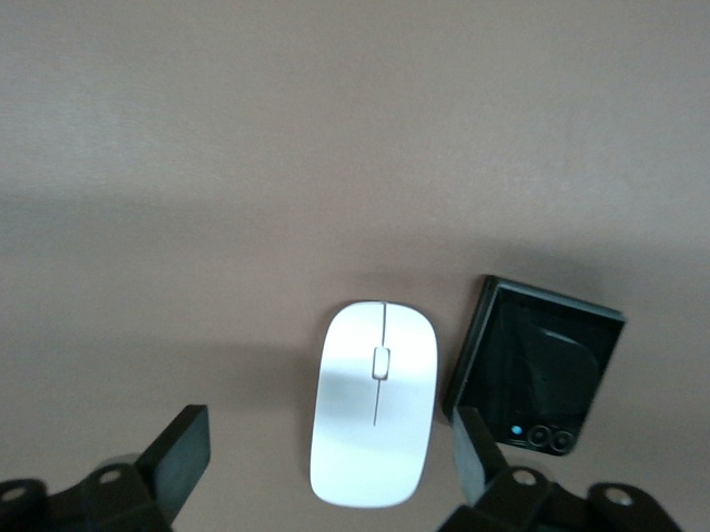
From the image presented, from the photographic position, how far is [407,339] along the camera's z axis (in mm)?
204

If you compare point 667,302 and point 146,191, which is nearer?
point 146,191

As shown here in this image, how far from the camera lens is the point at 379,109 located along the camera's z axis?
0.205 m

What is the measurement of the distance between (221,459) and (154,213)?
13.3cm

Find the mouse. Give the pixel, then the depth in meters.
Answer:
[376, 402], 0.203 meters

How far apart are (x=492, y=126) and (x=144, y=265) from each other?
0.601 ft

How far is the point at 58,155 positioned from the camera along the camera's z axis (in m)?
0.199

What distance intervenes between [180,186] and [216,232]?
2.7 centimetres

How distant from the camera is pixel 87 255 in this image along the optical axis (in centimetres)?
20.7

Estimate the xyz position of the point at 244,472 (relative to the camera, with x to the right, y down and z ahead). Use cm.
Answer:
(-6.1, 10.9, 23.0)

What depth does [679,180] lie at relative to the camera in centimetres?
22.1

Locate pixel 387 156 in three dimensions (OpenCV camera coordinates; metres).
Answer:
(0.014, -0.055, 0.209)

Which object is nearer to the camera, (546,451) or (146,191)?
(146,191)

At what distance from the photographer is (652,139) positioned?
0.710 feet

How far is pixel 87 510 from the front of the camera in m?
0.095

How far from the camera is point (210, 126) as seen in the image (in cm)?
20.1

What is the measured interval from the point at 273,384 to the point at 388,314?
7.2 cm
